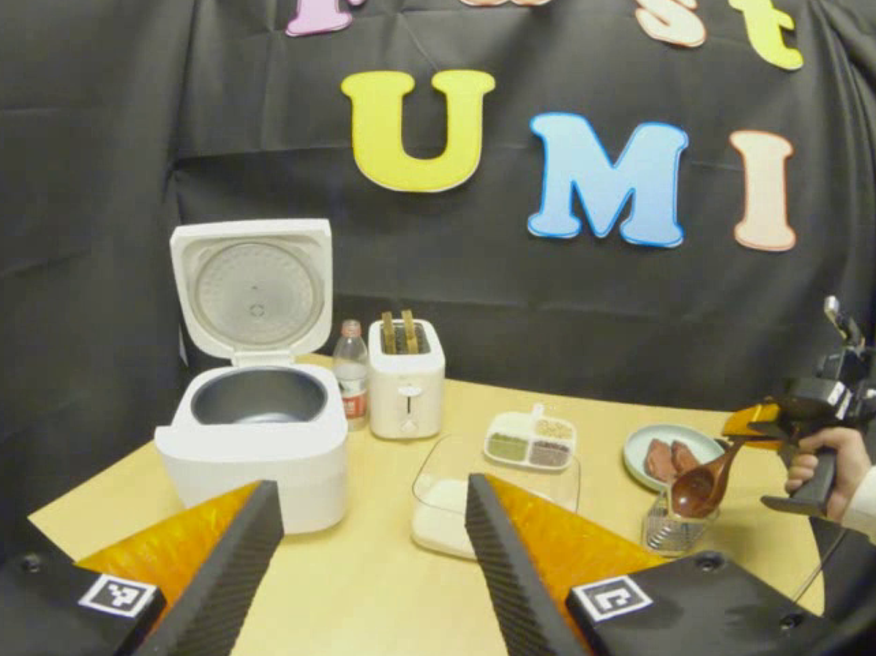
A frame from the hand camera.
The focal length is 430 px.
Operator: 200 millimeters: is the toaster wider than that?
A) Yes
B) No
Robot: B)
Operator: Which is closer to the camera if you compare the small bottle and the white rice cooker?
A) the small bottle
B) the white rice cooker
Robot: B)
